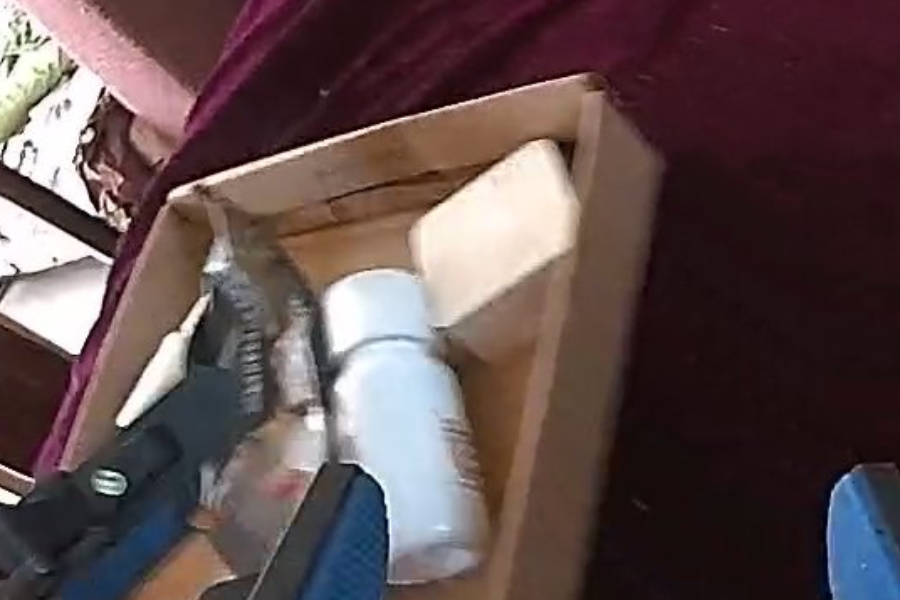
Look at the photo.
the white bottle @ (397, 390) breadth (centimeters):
3.2
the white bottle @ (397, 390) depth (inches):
10.0
